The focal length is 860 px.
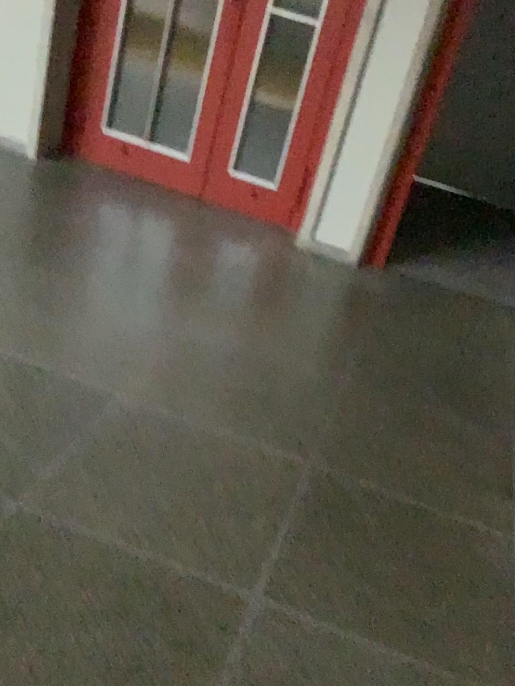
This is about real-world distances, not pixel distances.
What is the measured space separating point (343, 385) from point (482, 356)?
0.94m

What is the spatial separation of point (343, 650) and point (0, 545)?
2.88 ft

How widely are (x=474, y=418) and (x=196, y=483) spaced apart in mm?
1333

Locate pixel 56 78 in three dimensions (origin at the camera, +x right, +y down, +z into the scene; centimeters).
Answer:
(-109, -144, 470)

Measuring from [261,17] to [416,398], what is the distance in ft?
7.53

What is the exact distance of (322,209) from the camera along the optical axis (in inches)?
184

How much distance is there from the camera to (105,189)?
4.75 metres

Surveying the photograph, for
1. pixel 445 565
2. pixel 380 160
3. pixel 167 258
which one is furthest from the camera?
pixel 380 160

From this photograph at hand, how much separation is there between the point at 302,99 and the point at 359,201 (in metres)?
0.65

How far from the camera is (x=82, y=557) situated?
215cm

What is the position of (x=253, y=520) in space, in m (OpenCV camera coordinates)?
(-0.01, 0.50, 2.46)

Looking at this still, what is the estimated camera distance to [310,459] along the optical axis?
2817 mm

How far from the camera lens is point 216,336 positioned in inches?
137

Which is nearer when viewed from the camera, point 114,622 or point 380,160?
point 114,622

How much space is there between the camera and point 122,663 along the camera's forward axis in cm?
189

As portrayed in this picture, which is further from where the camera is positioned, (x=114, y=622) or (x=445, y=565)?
(x=445, y=565)

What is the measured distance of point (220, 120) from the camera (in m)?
4.75

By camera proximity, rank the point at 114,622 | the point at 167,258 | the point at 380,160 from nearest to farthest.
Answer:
the point at 114,622 < the point at 167,258 < the point at 380,160

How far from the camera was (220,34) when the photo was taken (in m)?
4.60

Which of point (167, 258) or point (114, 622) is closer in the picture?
point (114, 622)

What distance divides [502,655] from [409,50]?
2.93 metres

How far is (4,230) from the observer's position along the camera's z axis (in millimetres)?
3880

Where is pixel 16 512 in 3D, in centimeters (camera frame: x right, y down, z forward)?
(-63, 44, 224)
